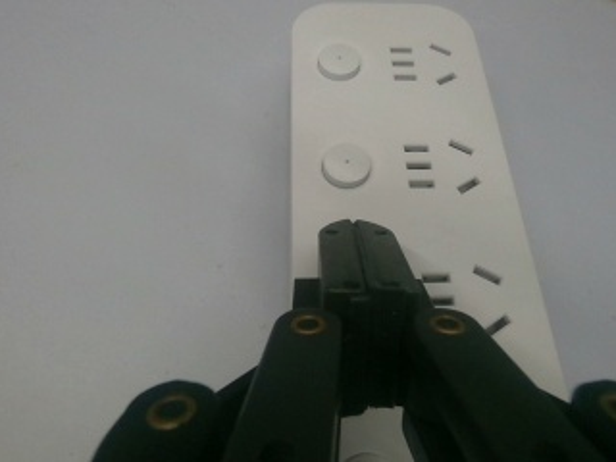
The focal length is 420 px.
Q1. What is the depth value of the spot at pixel (58,158)?
A. 4.1 in B. 6.3 in
A1. B

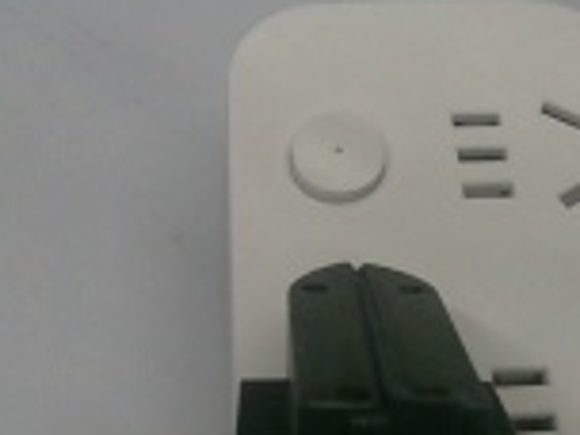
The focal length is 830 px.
Q2. What is the depth value of the spot at pixel (169,337)?
A. 3.1 in B. 5.7 in
A2. B

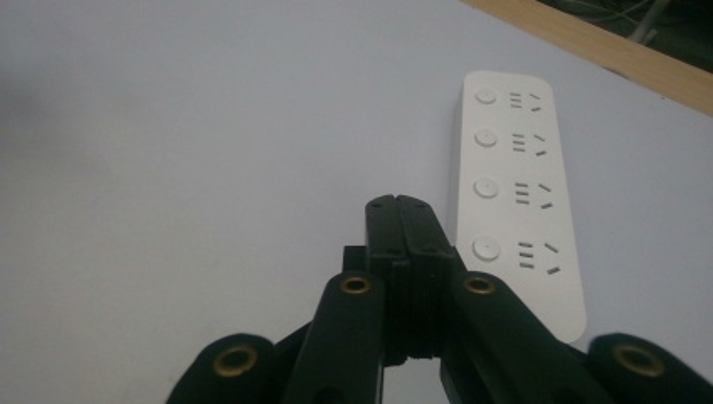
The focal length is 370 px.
Q3. What is the depth value of the spot at pixel (58,207)?
A. 5.7 in B. 10.0 in
A3. B

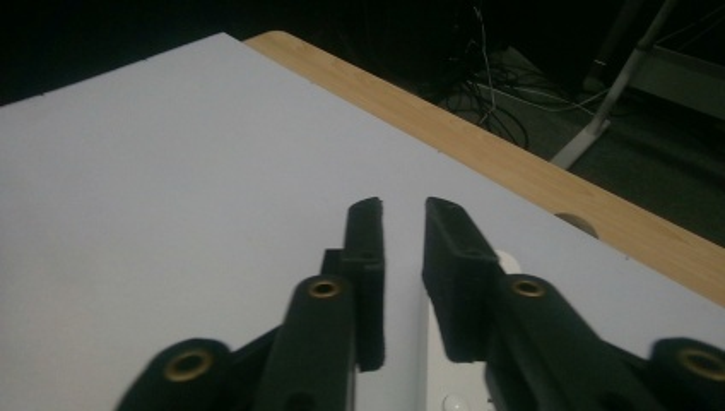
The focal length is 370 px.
Q4. What is the depth value of the spot at pixel (698,132)?
A. 132.3 in B. 66.4 in
A4. B

